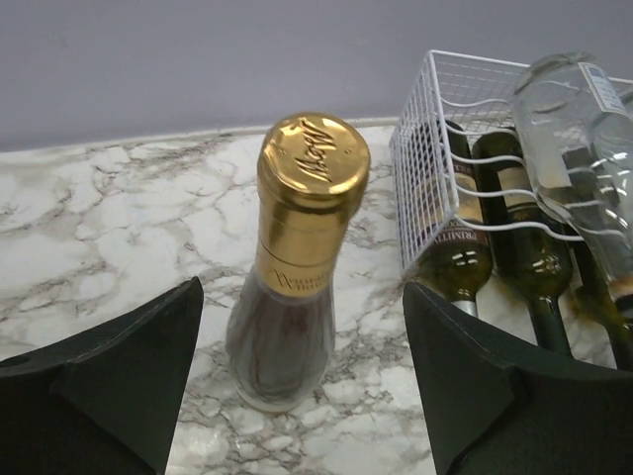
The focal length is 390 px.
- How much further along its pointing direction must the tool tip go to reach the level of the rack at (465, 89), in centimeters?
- Something like 33cm.
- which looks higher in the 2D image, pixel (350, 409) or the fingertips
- The fingertips are higher in the 2D image.
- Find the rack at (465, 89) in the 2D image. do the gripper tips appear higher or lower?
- The gripper tips are lower in the 2D image.
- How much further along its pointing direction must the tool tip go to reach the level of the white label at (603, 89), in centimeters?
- Something like 24cm.
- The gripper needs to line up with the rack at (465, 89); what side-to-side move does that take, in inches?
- About 7in right, I think.
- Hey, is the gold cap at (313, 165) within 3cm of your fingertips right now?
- Nope.
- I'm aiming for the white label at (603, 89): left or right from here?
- Right.
